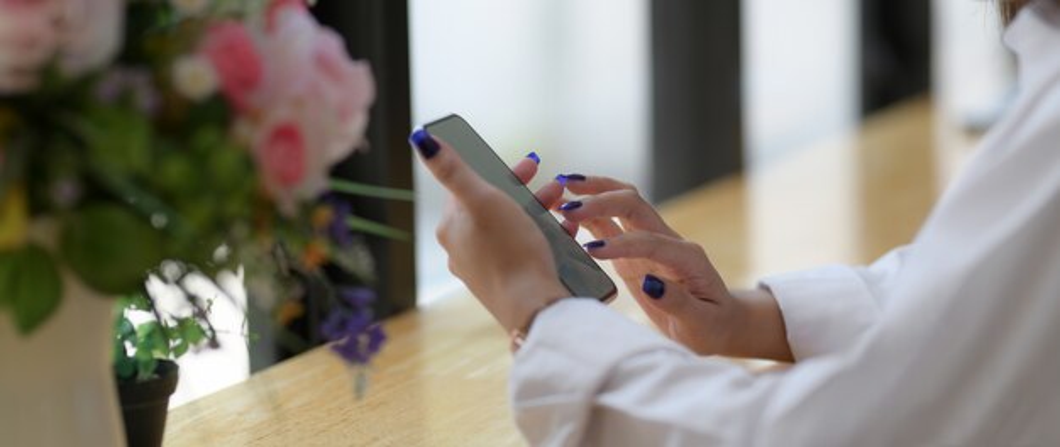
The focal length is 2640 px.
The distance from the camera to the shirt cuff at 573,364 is 4.8 feet.
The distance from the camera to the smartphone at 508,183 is 5.5 feet.
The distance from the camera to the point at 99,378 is 4.5 feet.
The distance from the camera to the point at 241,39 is 4.2 feet.
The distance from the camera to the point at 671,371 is 4.8 feet.
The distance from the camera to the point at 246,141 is 4.2 feet.
